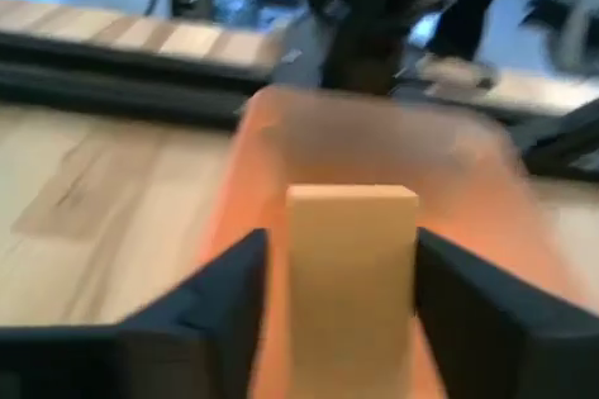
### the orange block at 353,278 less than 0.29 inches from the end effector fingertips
Nope

